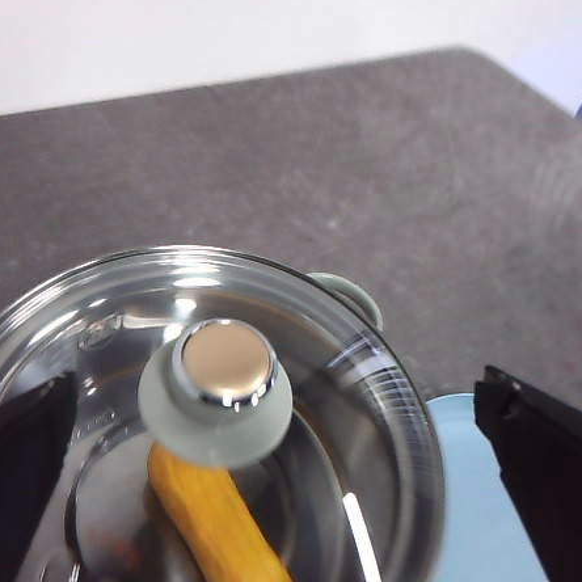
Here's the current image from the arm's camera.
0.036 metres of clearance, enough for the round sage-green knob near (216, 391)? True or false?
false
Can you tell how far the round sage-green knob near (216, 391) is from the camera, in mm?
247 millimetres
